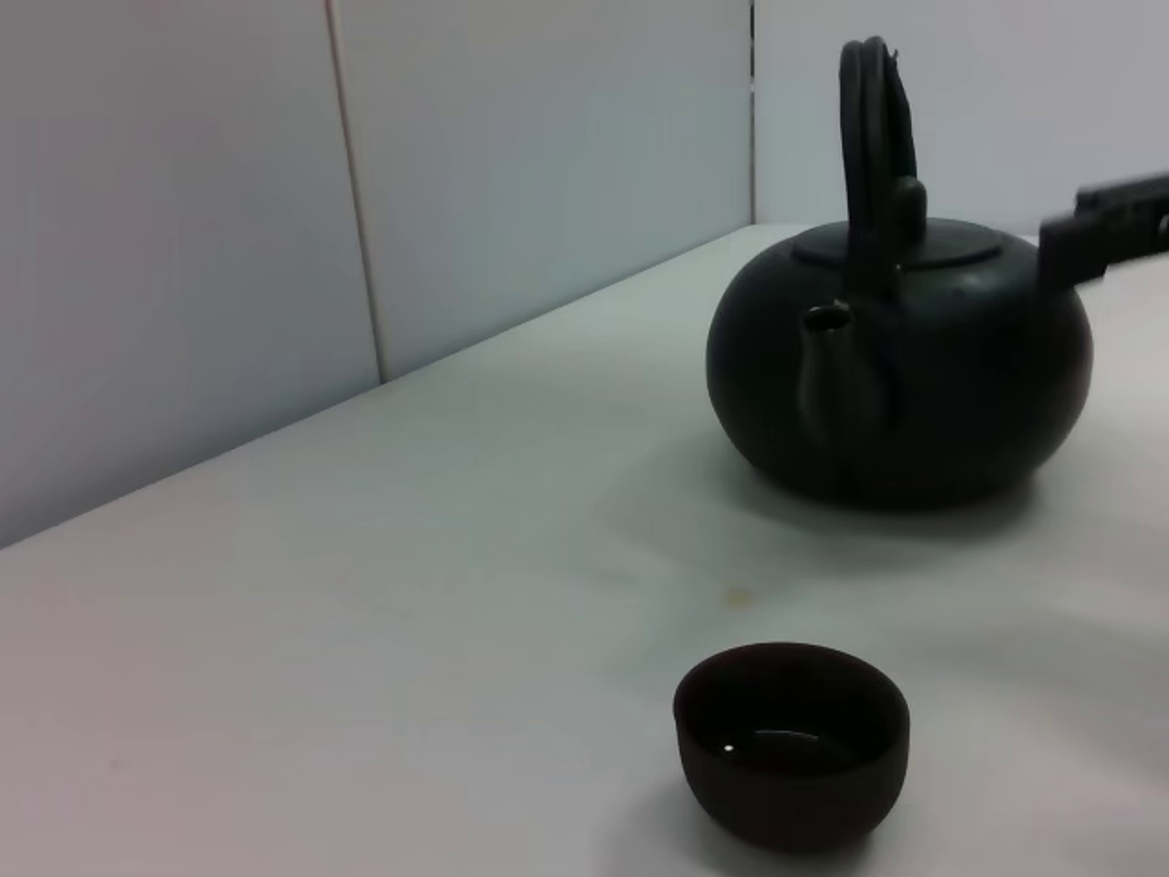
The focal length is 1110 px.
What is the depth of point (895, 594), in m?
0.343
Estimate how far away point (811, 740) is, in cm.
26.9
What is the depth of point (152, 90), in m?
0.444
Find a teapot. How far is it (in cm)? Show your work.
Location: (895, 375)
Edges: (785, 241), (1088, 388)
Span in pixels = √((1088 − 785)² + (388 − 241)²) = 337 px
Physical span ≈ 11.3 cm
Depth = focal length × physical span / span in pixels = 1110 × 11.3 / 337 = 37.2 cm
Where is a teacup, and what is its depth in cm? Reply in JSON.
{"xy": [791, 740], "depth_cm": 27.1}
